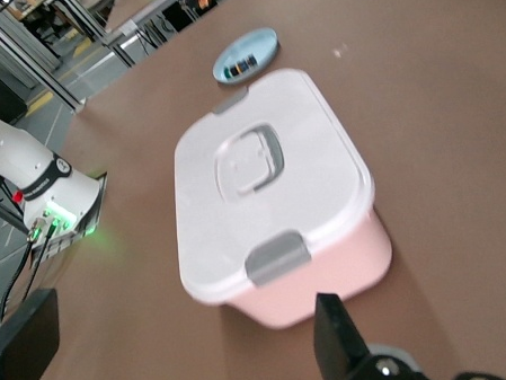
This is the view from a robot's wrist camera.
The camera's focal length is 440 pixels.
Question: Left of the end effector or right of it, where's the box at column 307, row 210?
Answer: right

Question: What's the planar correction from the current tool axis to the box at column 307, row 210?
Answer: right 0.103 m; down 0.041 m

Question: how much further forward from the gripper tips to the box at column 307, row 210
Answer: approximately 0.275 m

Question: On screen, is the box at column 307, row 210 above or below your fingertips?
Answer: above

